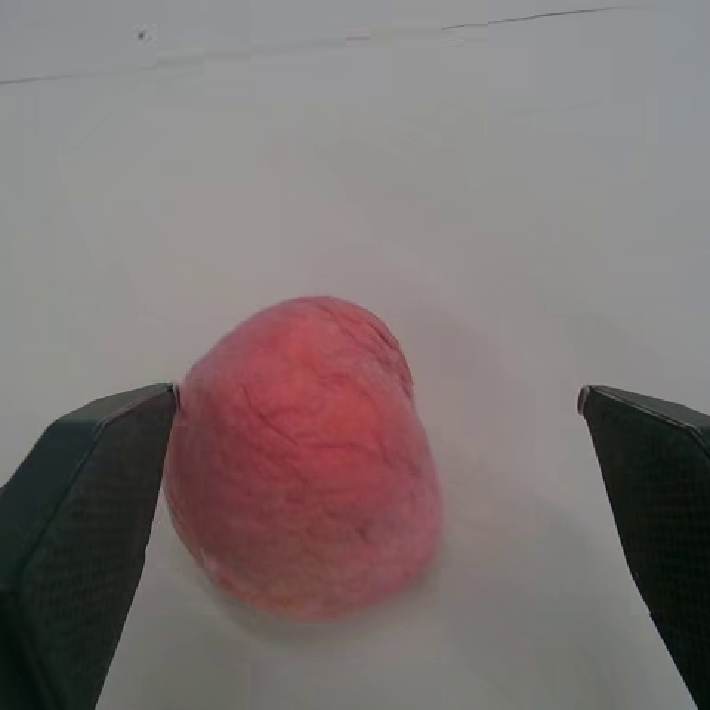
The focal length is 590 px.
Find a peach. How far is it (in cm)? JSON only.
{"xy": [301, 459], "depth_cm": 8.8}
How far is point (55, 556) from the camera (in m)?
0.059
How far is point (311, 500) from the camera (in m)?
0.089
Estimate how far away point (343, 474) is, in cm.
8.9
